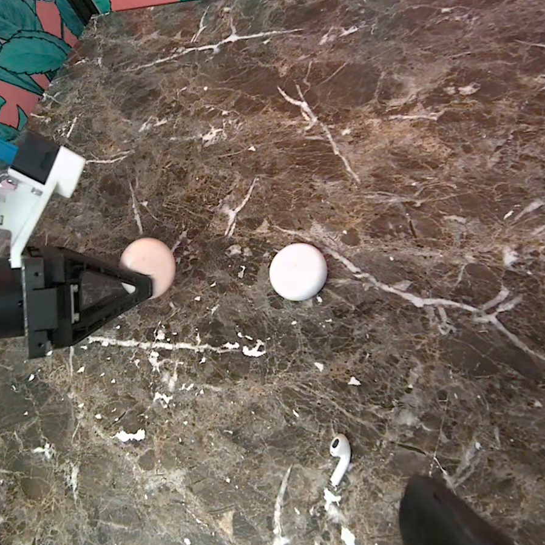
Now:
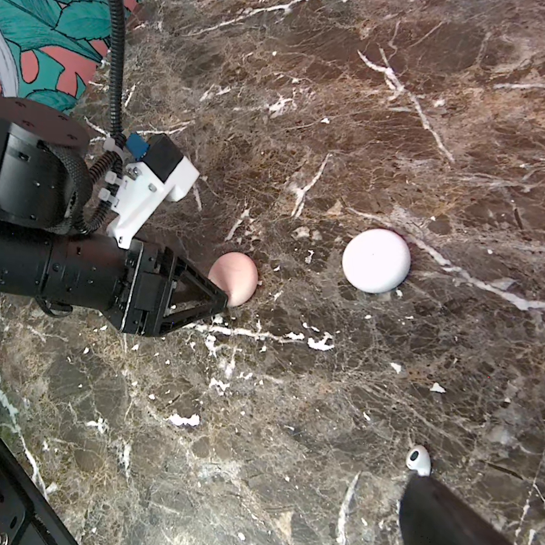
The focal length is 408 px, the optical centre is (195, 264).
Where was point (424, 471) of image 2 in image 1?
[345, 457]
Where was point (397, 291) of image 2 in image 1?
[317, 297]
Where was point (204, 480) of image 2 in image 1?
[150, 492]
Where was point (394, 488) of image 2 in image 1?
[321, 477]
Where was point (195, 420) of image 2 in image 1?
[140, 434]
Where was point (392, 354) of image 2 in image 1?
[315, 355]
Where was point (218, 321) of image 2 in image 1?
[161, 338]
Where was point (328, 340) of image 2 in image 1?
[260, 346]
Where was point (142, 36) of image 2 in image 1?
[83, 71]
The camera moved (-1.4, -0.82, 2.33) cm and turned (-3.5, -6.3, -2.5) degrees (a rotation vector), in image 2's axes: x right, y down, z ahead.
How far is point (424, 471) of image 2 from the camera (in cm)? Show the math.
Same point in image 1: (345, 457)
Lens distortion: small, but non-square pixels can throw off triangulation
Depth by eye ≈ 26.1 cm
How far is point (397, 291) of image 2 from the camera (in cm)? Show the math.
Same point in image 1: (317, 297)
Lens distortion: small
With the camera's turn undone = (317, 297) rotated by (3.5, 6.3, 2.5) degrees = (366, 279)
Parallax in x = 366 − 397 = -31 px
Pixels from centre = 366 − 195 = 171 px
Depth = (focal length × move right − pixels from centre × move ahead) ÷ parallax = (408 × (-1.4) − 171 × 2.33) ÷ (-31) = (-571.2 − 398.43) ÷ (-31) = -969.63 ÷ (-31) = 31.3 cm
